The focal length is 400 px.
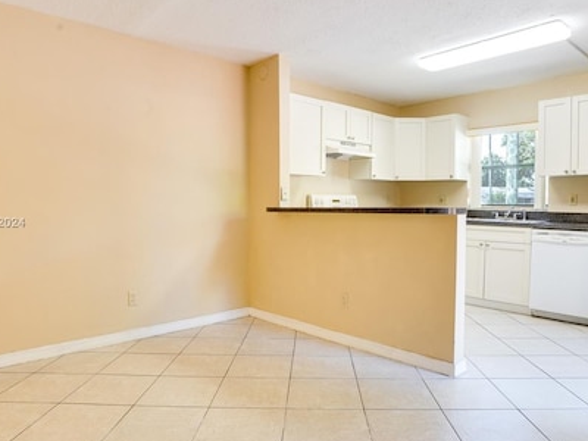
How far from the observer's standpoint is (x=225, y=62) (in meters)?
4.03

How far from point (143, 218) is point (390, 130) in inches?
133

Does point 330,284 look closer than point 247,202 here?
Yes

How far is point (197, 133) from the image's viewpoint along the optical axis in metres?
3.86

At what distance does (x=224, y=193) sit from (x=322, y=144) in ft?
4.16

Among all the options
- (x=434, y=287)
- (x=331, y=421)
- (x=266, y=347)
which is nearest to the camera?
(x=331, y=421)

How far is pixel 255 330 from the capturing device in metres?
3.73

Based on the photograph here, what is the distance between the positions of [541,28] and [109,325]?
13.9 ft

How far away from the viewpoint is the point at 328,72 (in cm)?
438

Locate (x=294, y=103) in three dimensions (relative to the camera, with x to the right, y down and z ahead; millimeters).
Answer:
(17, -1244, 4286)

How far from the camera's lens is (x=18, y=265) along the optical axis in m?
2.97

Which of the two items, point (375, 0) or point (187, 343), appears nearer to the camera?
point (375, 0)

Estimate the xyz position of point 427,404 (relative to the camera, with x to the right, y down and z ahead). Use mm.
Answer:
(765, 1057, 2257)

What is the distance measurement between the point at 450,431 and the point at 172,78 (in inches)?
136

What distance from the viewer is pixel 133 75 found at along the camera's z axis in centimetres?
346

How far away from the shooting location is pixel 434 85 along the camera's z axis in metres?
4.81

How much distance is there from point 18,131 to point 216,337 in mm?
2190

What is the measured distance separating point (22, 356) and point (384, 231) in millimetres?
2808

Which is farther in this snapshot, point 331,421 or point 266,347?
point 266,347

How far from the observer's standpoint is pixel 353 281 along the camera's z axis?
327 cm

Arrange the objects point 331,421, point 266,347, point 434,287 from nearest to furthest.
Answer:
point 331,421 → point 434,287 → point 266,347

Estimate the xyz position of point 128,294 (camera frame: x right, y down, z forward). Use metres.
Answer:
(-1.40, 0.64, 3.47)

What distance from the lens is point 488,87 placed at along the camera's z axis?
482 centimetres
